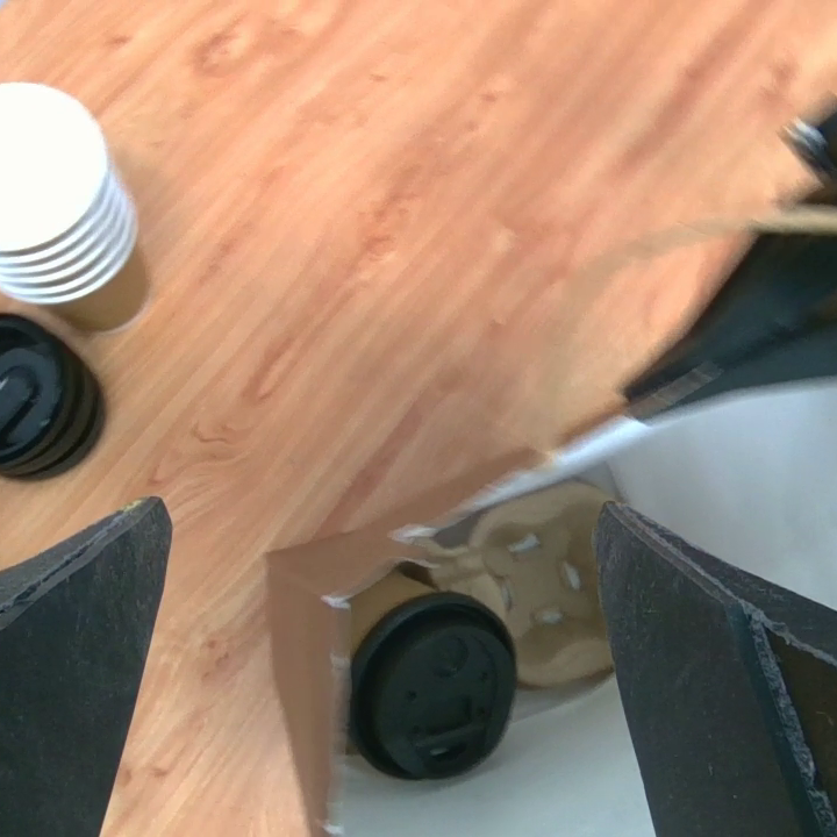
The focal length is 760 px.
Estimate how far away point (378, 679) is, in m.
0.34
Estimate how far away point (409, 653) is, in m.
0.34
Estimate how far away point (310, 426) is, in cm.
49.8
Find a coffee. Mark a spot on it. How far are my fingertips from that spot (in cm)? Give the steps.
Where the fingertips would meet: pixel (379, 522), depth ≈ 14.9 cm
Coffee: pixel (434, 685), depth ≈ 34.1 cm
Ahead = object depth − fingertip depth = 34.1 − 14.9 = 19.2 cm
Right of the fingertips ≈ 2.4 cm
Down from the fingertips ≈ 9.9 cm
Total distance = √(ahead² + right² + down²) = √(19.2² + 2.4² + 9.9²) = 21.7 cm
